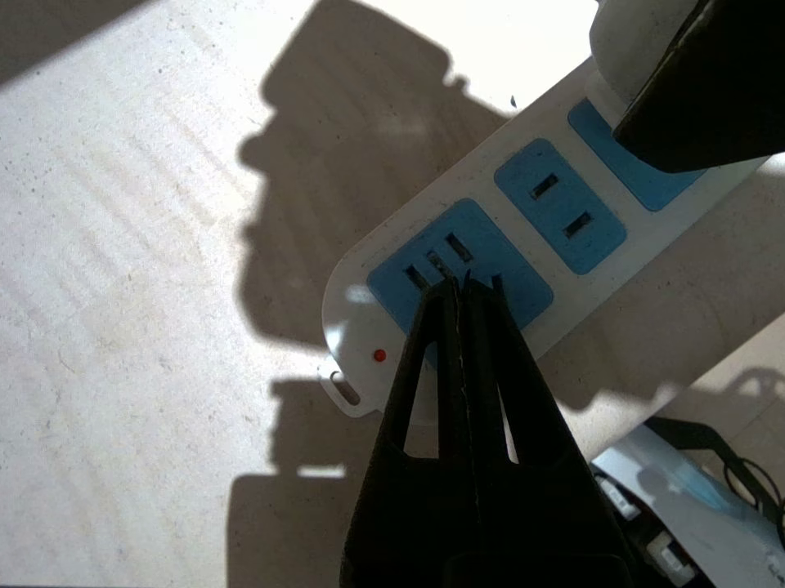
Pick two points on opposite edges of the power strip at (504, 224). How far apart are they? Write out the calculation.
True size ≈ 5.3 cm
Edge pixels: (456, 164), (582, 320)
Size in the image = √((582 − 456)² + (320 − 164)²) = 201 px
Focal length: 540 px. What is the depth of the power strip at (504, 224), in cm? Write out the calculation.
Distance = focal length × true size ÷ size in the image = 540 × 5.3 ÷ 201 = 14.2 cm
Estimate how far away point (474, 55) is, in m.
0.18
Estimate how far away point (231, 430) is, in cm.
16.5
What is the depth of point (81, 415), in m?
0.16
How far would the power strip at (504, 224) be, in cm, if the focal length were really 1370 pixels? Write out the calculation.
Distance = focal length × true size ÷ size in the image = 1370 × 5.3 ÷ 201 = 36.1 cm
